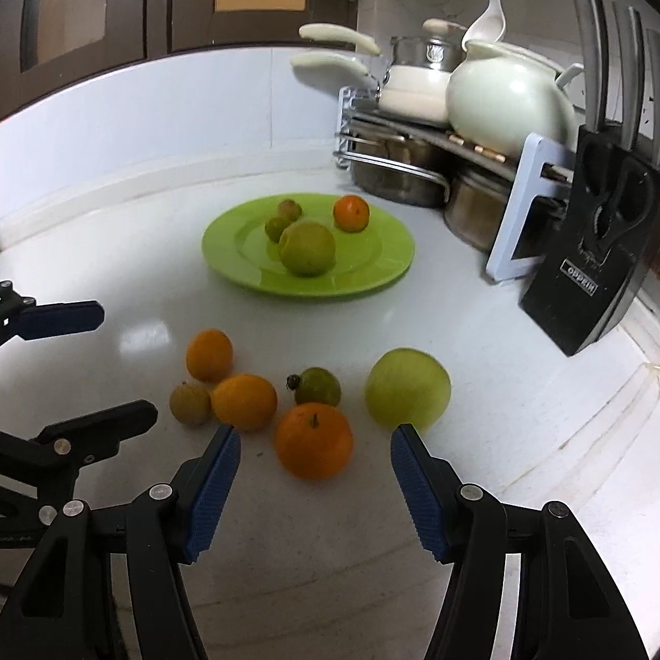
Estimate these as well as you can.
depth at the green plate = 307 millimeters.
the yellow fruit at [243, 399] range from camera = 166 millimeters.
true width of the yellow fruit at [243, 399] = 37 millimeters.
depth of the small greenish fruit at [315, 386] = 179 millimeters.
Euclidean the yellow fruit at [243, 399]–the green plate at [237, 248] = 193 millimeters.
